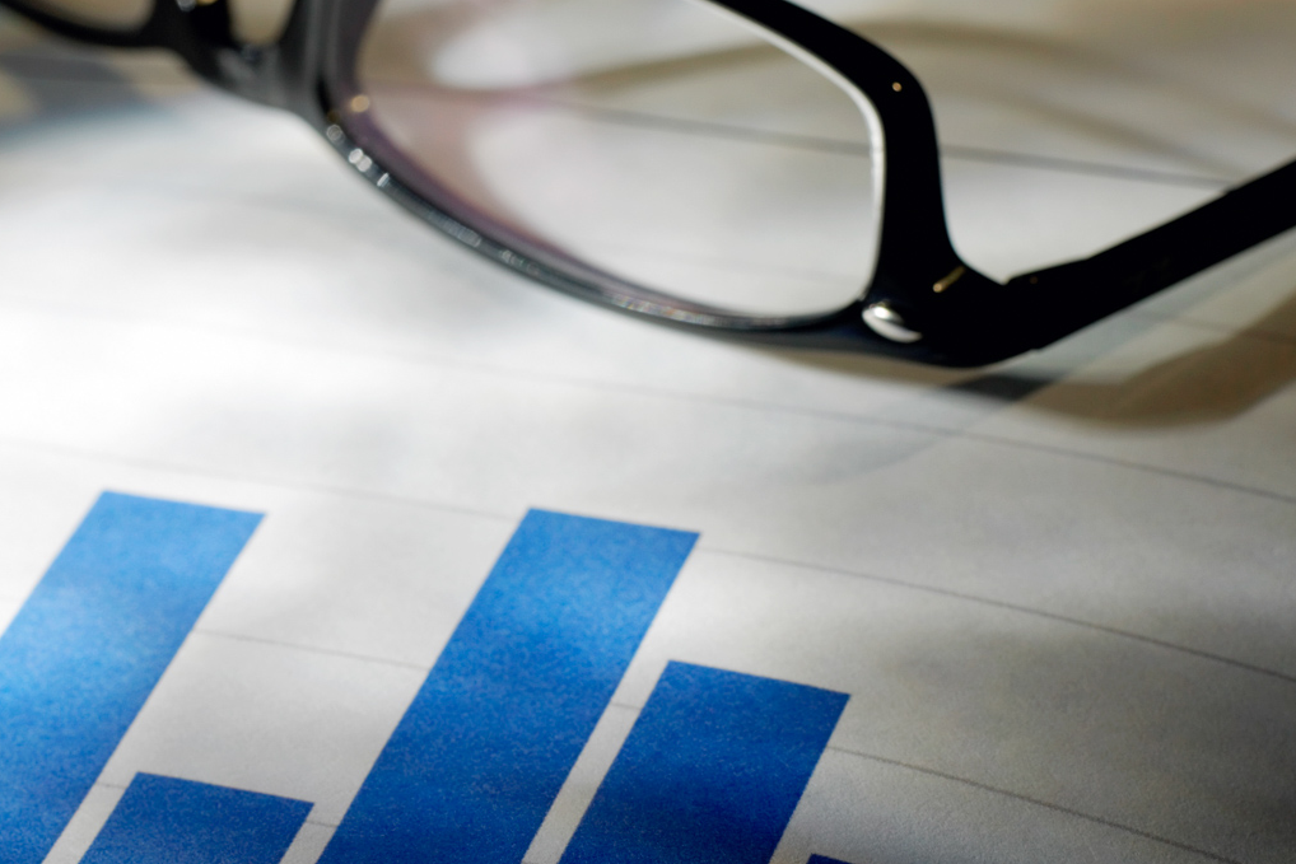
From the viewpoint of this photo, pixel x=27, y=531 is 16.8 cm away.
From the viewpoint of this photo, the eyeglass lens at x=615, y=124 is 19.1 cm away.
From the viewpoint of this photo, pixel x=825, y=612 is 15.4 cm away.
From the viewpoint of this photo, pixel x=919, y=467 is 16.2 cm away.
